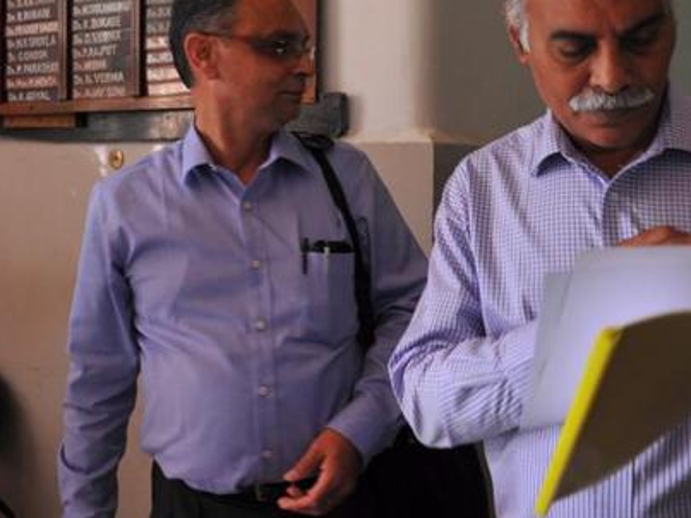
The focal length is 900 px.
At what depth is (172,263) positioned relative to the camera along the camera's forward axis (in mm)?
1806

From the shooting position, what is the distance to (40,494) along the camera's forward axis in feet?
10.1

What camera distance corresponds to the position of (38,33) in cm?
287

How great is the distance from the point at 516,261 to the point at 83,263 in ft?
3.40

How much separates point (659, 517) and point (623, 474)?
0.06m

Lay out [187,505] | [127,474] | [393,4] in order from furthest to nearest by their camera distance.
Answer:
[127,474] > [393,4] > [187,505]

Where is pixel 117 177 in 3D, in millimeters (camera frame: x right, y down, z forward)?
(-466, -167, 1855)

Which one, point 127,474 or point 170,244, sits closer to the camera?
point 170,244

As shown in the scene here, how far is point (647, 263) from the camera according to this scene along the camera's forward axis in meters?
0.65

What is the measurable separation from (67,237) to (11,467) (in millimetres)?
867

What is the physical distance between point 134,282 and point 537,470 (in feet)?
3.26

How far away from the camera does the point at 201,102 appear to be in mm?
1907

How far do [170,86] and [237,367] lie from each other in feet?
3.62

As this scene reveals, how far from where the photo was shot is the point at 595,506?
107cm

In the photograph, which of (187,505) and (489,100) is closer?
(187,505)

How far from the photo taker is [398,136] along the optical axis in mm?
2245

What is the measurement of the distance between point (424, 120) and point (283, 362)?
0.76m

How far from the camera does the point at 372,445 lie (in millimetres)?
1772

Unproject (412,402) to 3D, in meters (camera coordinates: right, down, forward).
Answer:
(0.08, 0.18, 1.15)

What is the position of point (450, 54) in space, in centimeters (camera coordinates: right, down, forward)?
(26, -52, 225)

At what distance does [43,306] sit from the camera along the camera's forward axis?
2928mm

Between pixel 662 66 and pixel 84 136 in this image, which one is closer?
pixel 662 66

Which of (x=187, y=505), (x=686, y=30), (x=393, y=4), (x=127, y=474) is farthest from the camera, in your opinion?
(x=686, y=30)
